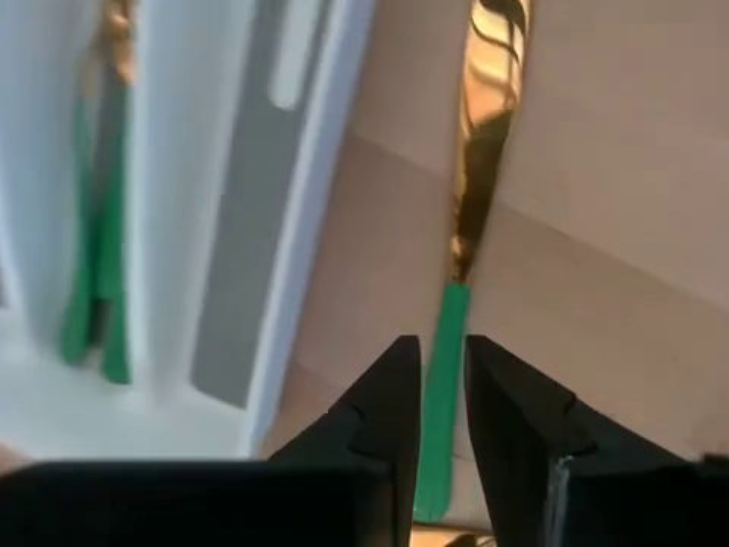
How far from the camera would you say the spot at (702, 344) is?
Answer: Approx. 0.158 m
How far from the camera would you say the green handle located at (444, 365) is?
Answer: Approx. 0.187 m
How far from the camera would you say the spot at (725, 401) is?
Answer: Approx. 0.160 m
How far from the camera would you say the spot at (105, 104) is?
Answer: Approx. 0.199 m
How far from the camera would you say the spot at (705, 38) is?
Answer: Approx. 0.139 m
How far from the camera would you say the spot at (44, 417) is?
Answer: Approx. 0.202 m
